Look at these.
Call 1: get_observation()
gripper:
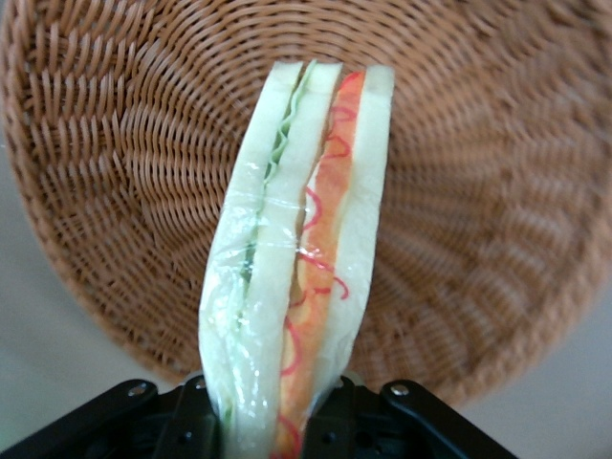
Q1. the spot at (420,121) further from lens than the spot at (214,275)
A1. Yes

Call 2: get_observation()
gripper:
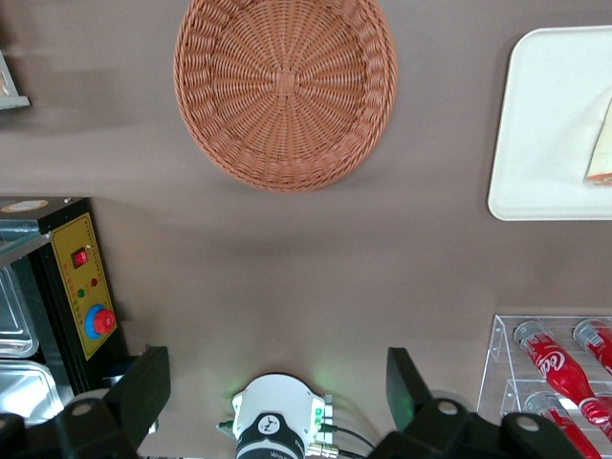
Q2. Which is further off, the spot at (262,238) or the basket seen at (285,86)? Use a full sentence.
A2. When the spot at (262,238) and the basket seen at (285,86) are compared by camera distance, the farther is the spot at (262,238).

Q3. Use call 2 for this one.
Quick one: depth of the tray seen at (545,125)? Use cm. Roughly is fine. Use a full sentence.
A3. The tray seen at (545,125) appears at a camera distance of 53 cm.

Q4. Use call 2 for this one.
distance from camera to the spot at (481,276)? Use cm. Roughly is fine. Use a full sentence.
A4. The range from the camera to the spot at (481,276) is 63 cm.

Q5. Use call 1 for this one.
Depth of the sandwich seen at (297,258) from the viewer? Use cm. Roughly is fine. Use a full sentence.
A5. In camera coordinates, the sandwich seen at (297,258) has a depth of 11 cm.

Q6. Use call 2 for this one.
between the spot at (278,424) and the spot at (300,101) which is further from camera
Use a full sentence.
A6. Between the spot at (278,424) and the spot at (300,101), the more distant from the lens is the spot at (278,424).

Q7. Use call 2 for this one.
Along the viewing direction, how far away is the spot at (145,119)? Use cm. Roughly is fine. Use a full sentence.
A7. Measured from the camera, the spot at (145,119) is 56 cm away.

